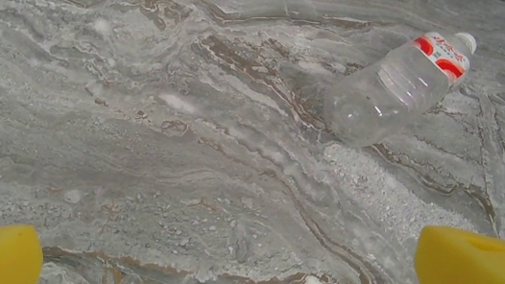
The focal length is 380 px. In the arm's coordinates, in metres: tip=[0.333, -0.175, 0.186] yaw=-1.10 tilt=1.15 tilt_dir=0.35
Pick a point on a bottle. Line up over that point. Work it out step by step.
Bottle: pixel (386, 95)
Where the gripper would land: below the image
Gap right in the image ≈ 0.162 m
Gap up in the image ≈ 0.170 m
Image right, in the arm's axes = (cos(yaw), sin(yaw)) = (cos(-1.10), sin(-1.10)) = (0.454, -0.891)
Image up, in the arm's axes = (-sin(yaw), cos(yaw)) = (0.891, 0.454)
Move = gap right × image right + gap up × image up = 0.162 × (0.454, -0.891) + 0.170 × (0.891, 0.454) = (0.225, -0.067) m
Target = tip + move = (0.333, -0.175) + (0.225, -0.067) = (0.558, -0.242) m
Distance to move = √(0.225² + (-0.067)²) = 0.235 m
Lined up before moving (within 0.02 m)? 0.235 ≥ 0.02, so no
